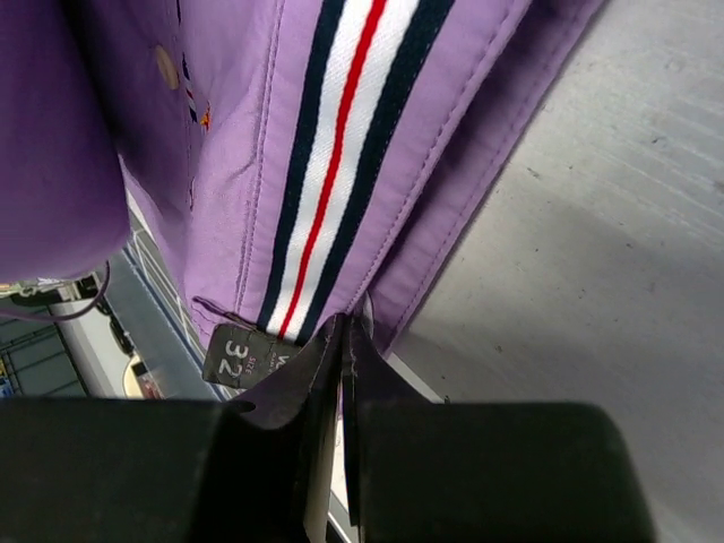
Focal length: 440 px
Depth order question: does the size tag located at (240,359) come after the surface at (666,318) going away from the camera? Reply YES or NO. YES
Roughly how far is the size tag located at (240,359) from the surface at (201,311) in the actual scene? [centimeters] 3.5 centimeters
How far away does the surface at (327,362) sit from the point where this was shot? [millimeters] 102 millimeters
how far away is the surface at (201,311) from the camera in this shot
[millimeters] 194 millimeters
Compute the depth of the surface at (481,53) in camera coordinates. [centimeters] 7.4 centimeters
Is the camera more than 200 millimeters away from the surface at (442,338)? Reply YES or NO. NO
